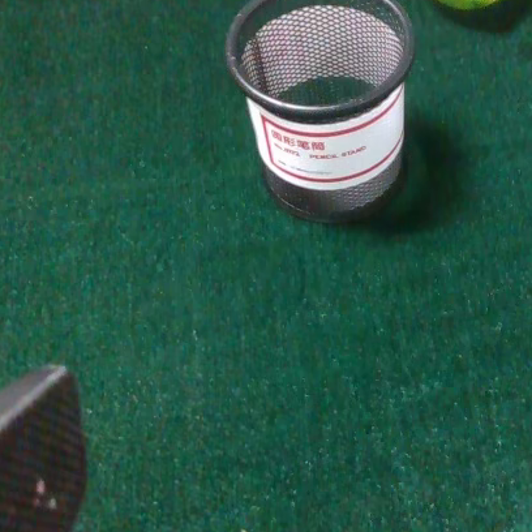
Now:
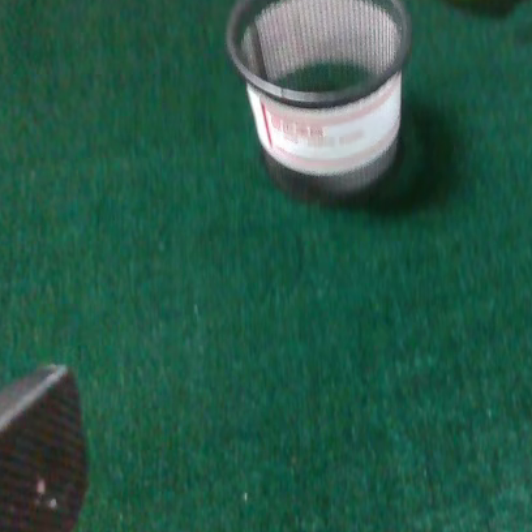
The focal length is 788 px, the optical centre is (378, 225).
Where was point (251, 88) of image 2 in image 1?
[251, 102]
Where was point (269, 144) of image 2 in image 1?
[270, 159]
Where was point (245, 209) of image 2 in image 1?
[246, 230]
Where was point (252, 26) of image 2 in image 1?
[253, 40]
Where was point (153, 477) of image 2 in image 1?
[149, 510]
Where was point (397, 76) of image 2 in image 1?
[400, 89]
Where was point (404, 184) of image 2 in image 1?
[408, 203]
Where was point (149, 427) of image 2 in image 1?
[145, 456]
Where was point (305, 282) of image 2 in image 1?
[307, 304]
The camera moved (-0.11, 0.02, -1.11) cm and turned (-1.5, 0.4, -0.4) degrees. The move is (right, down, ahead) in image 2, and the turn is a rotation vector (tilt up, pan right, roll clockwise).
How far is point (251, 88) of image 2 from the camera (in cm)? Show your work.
Same point in image 1: (251, 102)
Lens distortion: small
With the camera's turn undone = (251, 102) rotated by (1.5, -0.4, 0.4) degrees = (246, 80)
Shift in y = 80 - 88 = -8 px, too small to triangulate
Estimated depth: about 37.1 cm
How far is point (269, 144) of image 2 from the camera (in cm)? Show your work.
Same point in image 1: (270, 159)
Lens distortion: small
With the camera's turn undone = (270, 159) rotated by (1.5, -0.4, 0.4) degrees = (265, 137)
Shift in y = 137 - 144 = -7 px, too small to triangulate
Estimated depth: about 40.9 cm
